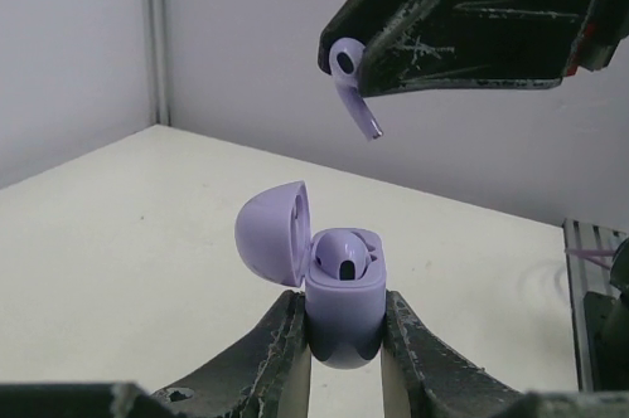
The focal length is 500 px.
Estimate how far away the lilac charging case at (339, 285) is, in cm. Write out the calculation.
Real size: about 4.7 cm
Edge pixels: (267, 190), (380, 340)
Size in the image = sqrt((380 - 267)^2 + (340 - 190)^2) = 188 px
Distance = focal length * real size / size in the image = 500 * 4.7 / 188 = 12.5 cm
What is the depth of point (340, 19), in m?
0.150
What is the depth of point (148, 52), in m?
0.832
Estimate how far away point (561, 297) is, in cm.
57.5
